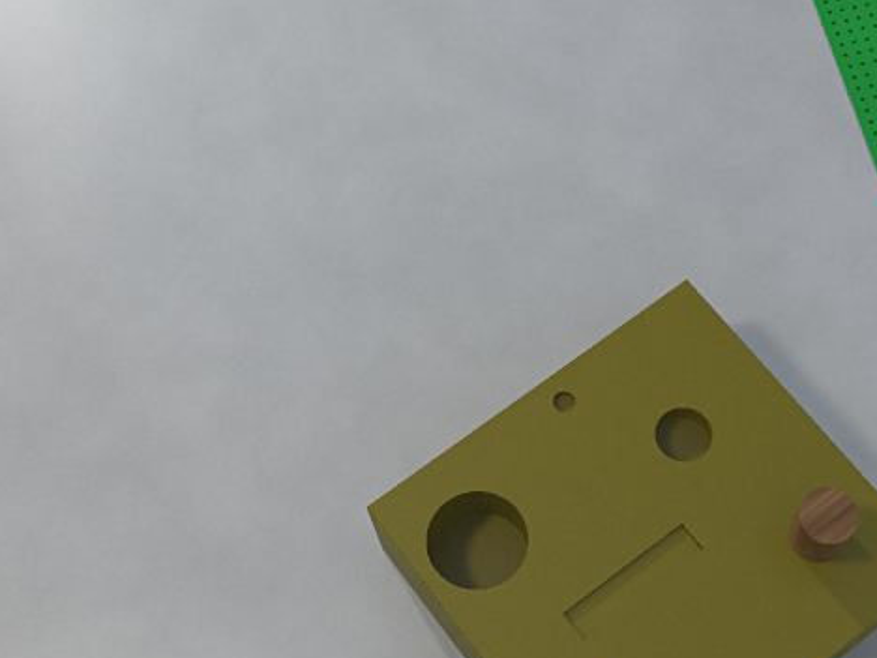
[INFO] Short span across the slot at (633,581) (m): 0.016
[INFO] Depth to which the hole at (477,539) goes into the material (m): 0.034
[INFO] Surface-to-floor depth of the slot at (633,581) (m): 0.004
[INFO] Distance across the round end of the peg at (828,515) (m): 0.026
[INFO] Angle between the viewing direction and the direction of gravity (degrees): 25
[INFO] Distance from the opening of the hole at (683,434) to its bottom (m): 0.014
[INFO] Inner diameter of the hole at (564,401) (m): 0.011
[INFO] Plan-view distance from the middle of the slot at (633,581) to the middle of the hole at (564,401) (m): 0.094
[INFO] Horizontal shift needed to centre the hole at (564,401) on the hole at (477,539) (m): 0.080
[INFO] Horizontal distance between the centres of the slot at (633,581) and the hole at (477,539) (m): 0.074
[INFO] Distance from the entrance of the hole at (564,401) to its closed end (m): 0.005
